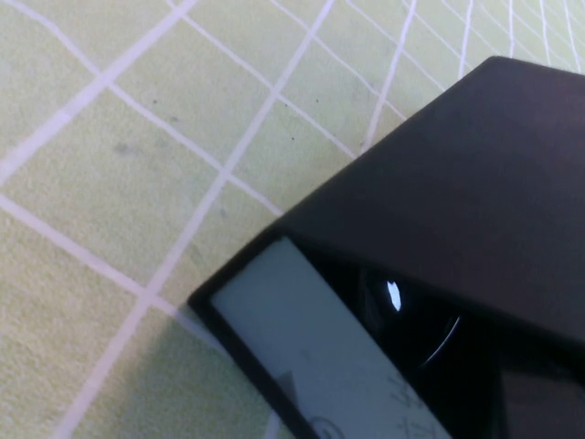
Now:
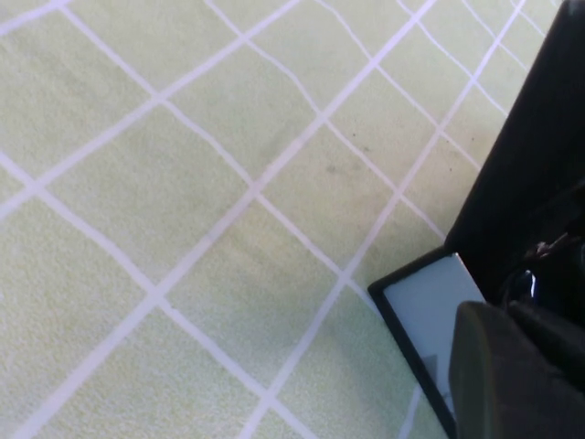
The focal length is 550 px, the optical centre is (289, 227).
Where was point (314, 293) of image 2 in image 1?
[97, 327]
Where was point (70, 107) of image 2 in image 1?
out of view
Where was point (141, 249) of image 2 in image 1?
out of view
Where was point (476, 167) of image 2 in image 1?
[325, 134]
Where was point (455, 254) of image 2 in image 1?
[286, 239]
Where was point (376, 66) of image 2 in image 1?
[182, 16]
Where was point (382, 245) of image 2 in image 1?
[205, 243]
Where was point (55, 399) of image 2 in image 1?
out of view
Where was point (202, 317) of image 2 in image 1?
out of view
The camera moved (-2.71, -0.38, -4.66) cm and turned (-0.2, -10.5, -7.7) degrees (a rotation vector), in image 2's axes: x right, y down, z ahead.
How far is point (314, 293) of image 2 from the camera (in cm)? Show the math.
In image 1: (97, 327)
Lens distortion: small
With the camera's turn undone = (97, 327) rotated by (0.2, 10.5, 7.7) degrees = (193, 302)
Shift in x = 193 - 314 = -121 px
Pixels from centre = 193 - 289 = -96 px
Depth = (focal length · move right - pixels from centre · move ahead) / shift = (550 · (-2.71) - (-96) · (-4.66)) / (-121) = (-1490.5 - 447.36) / (-121) = -1937.86 / (-121) = 16.0 cm
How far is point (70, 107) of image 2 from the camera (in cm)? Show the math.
In image 1: out of view, so can't triangulate
Depth by eye ≈ 14.6 cm
